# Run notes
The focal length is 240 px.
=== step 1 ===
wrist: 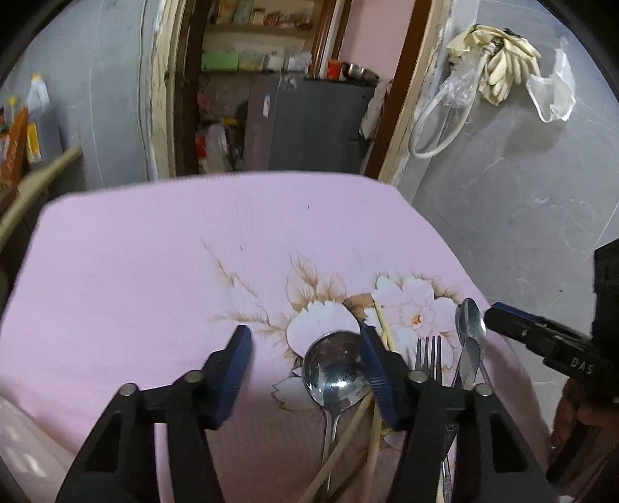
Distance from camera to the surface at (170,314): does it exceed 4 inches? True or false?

True.

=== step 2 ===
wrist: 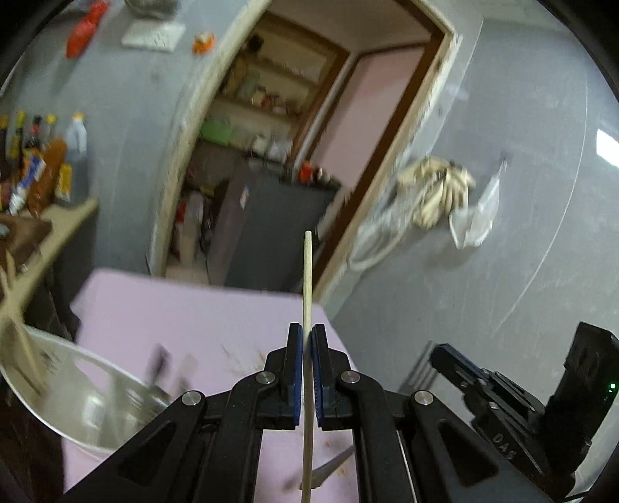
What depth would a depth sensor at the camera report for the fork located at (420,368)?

28.6 inches.

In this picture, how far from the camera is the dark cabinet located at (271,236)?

48.3 inches.

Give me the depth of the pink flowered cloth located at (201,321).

14.3 inches.

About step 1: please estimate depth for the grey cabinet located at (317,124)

33.9 inches.

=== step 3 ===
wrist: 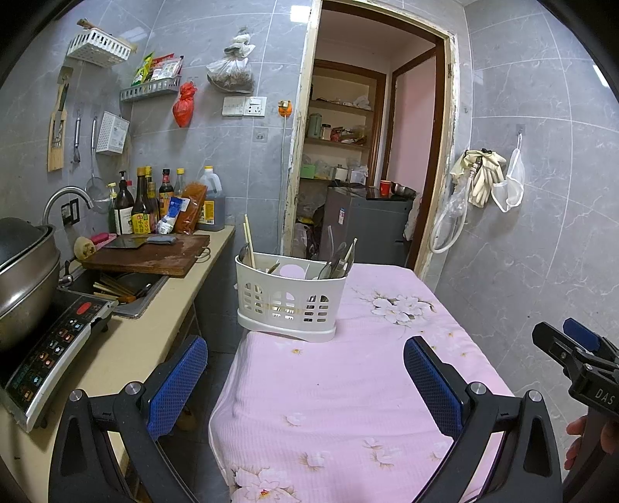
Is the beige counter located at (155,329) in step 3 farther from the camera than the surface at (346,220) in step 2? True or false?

False.

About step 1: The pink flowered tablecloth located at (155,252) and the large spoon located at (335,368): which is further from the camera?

The pink flowered tablecloth.

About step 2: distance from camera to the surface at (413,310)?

31.5 inches.

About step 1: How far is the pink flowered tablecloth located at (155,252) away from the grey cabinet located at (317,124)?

36.7 inches.

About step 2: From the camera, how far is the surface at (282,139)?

70.8 inches.

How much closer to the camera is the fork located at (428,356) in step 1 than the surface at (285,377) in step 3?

7.3 inches.

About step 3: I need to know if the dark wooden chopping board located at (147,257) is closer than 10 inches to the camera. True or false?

False.

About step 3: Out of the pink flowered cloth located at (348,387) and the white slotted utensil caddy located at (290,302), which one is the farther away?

The white slotted utensil caddy.

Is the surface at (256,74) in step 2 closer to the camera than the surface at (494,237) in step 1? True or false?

False.

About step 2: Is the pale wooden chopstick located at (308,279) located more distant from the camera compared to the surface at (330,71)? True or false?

False.

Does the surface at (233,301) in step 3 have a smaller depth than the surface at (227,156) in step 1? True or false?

True.

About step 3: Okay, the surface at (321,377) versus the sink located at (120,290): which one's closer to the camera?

The surface at (321,377).

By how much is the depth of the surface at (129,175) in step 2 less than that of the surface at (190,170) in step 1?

26.2 inches.

